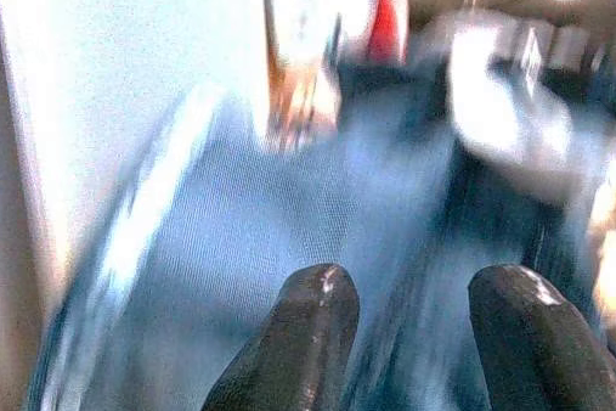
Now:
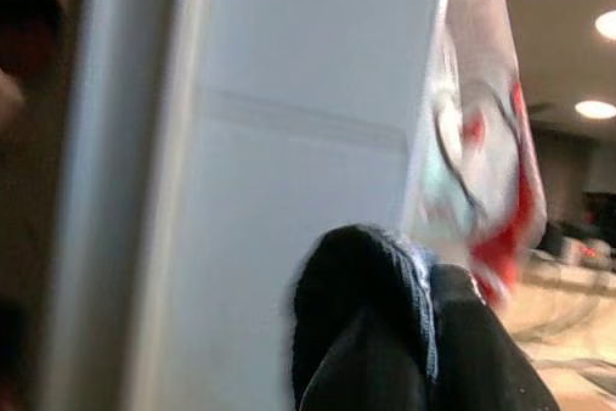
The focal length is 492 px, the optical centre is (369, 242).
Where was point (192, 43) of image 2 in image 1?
out of view
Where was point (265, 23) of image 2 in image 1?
out of view
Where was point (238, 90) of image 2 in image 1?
out of view
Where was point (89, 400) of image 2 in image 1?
[6, 229]
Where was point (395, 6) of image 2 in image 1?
out of view
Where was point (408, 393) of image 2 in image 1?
on the gripper
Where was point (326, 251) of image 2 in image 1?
on the gripper
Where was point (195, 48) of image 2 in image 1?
out of view
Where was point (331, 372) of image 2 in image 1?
on the gripper
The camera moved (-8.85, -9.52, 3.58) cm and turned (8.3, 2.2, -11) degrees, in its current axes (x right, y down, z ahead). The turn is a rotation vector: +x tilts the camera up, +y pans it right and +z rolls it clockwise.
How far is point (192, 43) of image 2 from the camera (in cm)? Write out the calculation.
Same point in image 1: out of view, so can't triangulate
Depth: about 26.1 cm
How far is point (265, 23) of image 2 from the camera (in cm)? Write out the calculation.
Same point in image 1: out of view, so can't triangulate
Depth: about 26.8 cm
